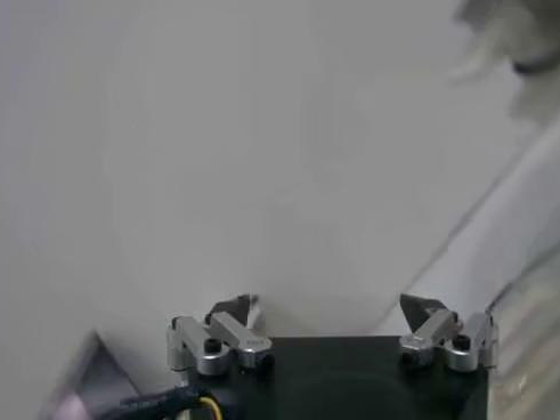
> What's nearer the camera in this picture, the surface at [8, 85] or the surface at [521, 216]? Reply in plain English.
Of the surface at [8, 85] and the surface at [521, 216], the shallower in depth is the surface at [521, 216].
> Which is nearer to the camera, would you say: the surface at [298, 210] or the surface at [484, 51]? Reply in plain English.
Depth-wise, of the surface at [298, 210] and the surface at [484, 51], the nearer is the surface at [484, 51].
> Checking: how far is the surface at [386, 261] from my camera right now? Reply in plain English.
The camera sees the surface at [386, 261] at a depth of 25.2in.
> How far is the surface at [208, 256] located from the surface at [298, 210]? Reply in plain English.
A straight line from the surface at [208, 256] to the surface at [298, 210] would be 7.6in long.
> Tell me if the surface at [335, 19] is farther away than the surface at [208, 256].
No
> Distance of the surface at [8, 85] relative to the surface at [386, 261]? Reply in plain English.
The real-world distance between the surface at [386, 261] and the surface at [8, 85] is approximately 29.3in.
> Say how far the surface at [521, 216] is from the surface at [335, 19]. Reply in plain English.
A string stretched from the surface at [521, 216] to the surface at [335, 19] would measure 15.4in.
